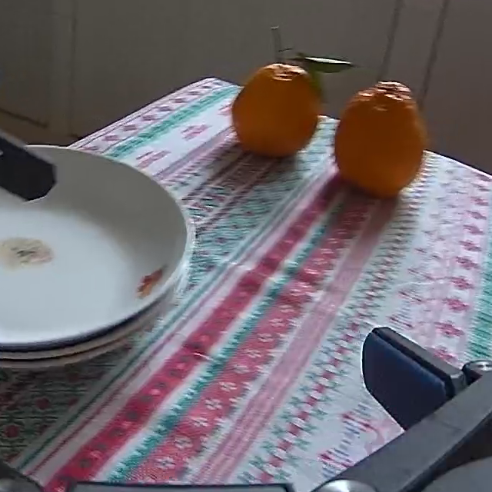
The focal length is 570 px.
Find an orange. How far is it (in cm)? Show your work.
Position in the image: (381, 131)
Edges: (364, 191), (400, 83)
Size in the image = sqrt((400 - 364)**2 + (191 - 83)**2) = 114 px
True size ~ 9.3 cm
Depth = focal length * true size / size in the image = 570 * 9.3 / 114 = 46.5 cm
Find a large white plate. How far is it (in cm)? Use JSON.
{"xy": [56, 270], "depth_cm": 32.7}
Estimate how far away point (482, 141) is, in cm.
100.7
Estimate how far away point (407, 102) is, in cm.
42.7
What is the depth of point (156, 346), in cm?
30.0
